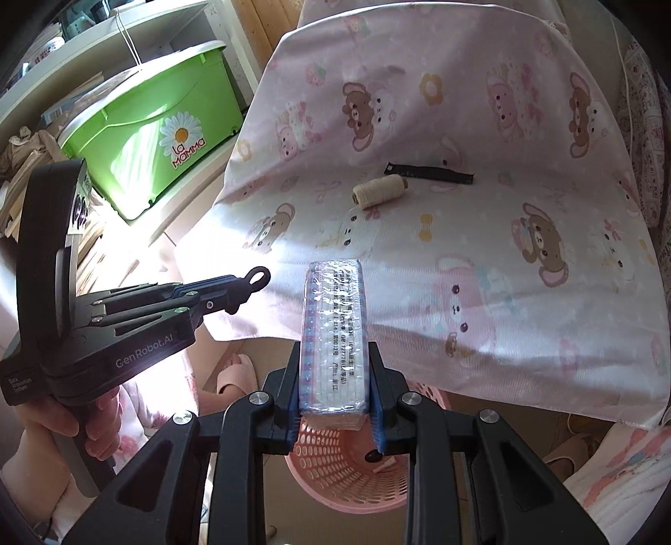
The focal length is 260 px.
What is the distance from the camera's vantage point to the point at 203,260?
273 mm

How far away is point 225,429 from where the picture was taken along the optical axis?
0.061 m

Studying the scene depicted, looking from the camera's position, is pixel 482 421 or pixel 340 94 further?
pixel 340 94

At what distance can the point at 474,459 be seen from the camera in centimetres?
5.7

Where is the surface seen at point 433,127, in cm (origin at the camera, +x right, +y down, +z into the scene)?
(10.5, -16.7, 22.6)

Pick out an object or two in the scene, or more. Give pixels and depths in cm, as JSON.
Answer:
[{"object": "basket", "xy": [348, 478], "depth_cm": 36.1}, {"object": "spool", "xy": [378, 191], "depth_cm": 22.8}, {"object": "pink checked tissue pack", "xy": [336, 331], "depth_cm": 10.2}, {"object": "strip", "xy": [430, 173], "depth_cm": 24.9}]

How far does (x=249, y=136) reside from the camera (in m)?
0.299

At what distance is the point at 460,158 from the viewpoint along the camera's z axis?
0.240 meters

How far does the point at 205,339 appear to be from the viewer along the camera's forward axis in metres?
0.578

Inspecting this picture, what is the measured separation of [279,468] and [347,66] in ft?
2.401

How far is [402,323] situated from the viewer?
161 mm

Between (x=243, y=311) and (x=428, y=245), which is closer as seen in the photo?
(x=428, y=245)

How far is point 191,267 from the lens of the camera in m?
0.293

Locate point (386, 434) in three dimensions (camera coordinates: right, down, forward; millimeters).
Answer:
(16, 46, 68)

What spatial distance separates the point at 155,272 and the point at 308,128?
1.276 feet

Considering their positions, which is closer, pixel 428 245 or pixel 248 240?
pixel 428 245

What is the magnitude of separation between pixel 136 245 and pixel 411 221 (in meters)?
0.462

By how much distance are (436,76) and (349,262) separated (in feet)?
0.714
